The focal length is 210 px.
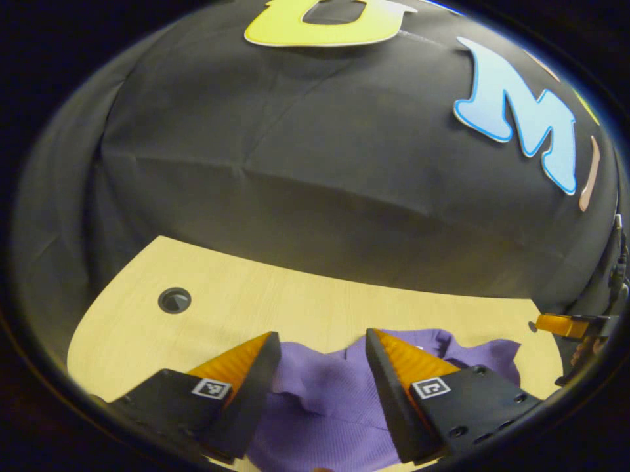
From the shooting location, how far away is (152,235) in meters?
0.424

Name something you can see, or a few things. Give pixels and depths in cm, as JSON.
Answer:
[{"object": "light wooden table", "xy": [298, 301], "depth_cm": 30.9}, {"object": "purple shirt", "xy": [325, 399], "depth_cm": 15.5}]

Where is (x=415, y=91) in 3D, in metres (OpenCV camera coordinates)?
(0.138, -0.235, 0.203)

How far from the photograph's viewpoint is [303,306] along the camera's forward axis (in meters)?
0.302

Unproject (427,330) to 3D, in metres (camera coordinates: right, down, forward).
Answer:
(0.190, 0.182, 0.286)

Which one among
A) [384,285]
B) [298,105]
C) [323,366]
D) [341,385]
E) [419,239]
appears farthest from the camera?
[384,285]

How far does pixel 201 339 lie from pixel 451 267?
45.1 centimetres

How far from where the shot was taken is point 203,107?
0.866 ft

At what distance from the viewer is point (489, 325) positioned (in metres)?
0.306

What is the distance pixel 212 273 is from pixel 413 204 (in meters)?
0.347

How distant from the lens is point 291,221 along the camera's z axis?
340mm

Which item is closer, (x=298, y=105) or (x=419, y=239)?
(x=298, y=105)

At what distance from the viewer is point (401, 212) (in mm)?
304

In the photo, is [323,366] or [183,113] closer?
[323,366]

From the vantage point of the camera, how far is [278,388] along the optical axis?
6.35 inches

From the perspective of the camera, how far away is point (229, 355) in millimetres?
100

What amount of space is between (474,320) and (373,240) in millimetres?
317

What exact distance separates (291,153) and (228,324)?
0.287 meters
